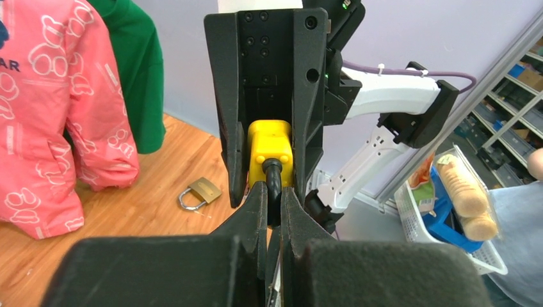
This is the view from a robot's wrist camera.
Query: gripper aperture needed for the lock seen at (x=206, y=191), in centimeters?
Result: 5.8
